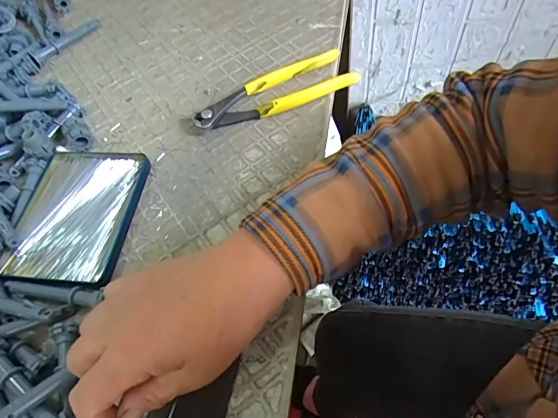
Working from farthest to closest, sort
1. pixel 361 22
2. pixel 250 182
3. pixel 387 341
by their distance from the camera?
pixel 361 22, pixel 387 341, pixel 250 182

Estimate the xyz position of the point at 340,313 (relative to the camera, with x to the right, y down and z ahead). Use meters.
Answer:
(0.074, 0.127, 0.495)

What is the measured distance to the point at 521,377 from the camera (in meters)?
0.394

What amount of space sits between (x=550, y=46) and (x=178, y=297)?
2.625 ft

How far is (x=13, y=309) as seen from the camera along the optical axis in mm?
293

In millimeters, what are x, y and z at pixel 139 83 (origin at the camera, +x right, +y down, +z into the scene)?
(-153, -138, 450)

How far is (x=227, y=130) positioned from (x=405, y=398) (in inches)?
13.68

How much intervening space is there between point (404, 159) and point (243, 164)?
0.161 meters

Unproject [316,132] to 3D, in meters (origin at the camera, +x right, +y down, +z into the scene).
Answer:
(0.035, -0.072, 0.385)

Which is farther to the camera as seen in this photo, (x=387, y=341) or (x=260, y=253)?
(x=387, y=341)

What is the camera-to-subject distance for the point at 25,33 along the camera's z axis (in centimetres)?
50.6

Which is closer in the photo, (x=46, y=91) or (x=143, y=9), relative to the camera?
(x=46, y=91)

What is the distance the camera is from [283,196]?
0.819 feet

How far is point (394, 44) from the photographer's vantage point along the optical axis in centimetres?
78.4

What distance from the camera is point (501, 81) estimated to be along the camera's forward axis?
0.249 m

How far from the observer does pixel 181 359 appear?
208 mm

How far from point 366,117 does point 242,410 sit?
0.732 meters

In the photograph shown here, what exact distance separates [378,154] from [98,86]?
345mm

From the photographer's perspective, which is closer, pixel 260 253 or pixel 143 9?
pixel 260 253

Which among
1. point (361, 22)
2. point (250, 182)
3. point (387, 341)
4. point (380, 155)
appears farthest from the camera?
point (361, 22)

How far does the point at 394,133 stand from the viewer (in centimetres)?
26.3

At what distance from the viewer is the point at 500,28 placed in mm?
704

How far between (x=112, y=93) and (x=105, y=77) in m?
0.032
